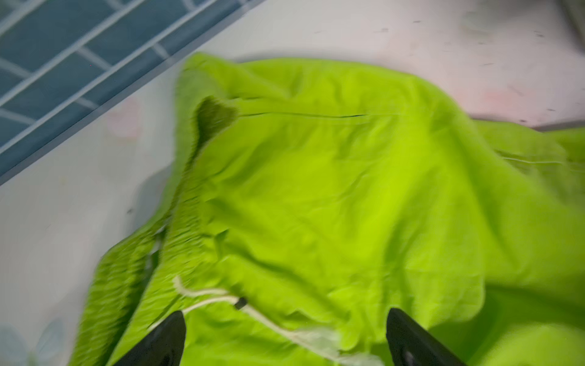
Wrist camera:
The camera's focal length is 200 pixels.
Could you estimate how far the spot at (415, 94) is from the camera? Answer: It's about 8.4 inches away.
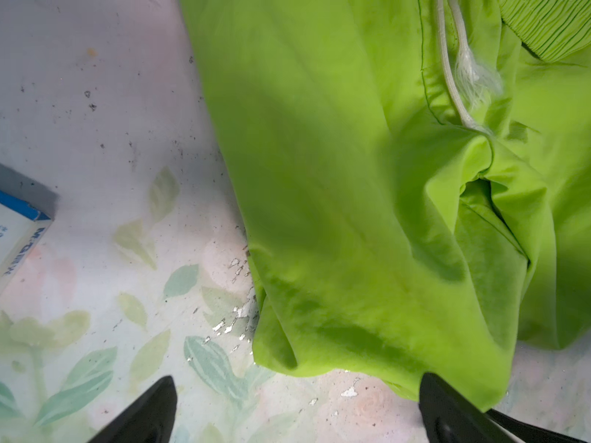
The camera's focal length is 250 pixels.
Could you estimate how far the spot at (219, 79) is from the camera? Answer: It's about 5.8 inches away.
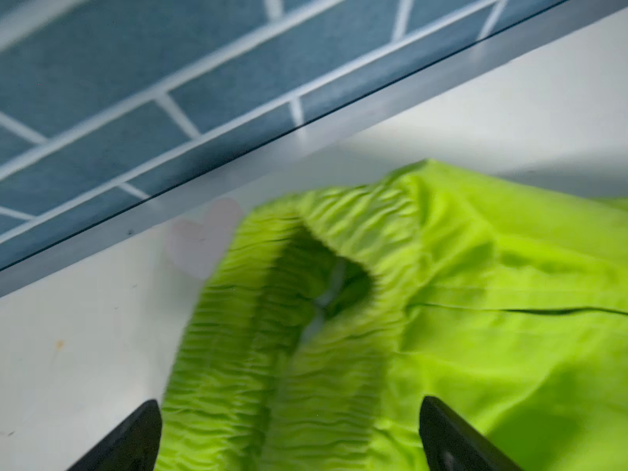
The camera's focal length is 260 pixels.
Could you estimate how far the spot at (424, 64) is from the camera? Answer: It's about 7.1 inches away.
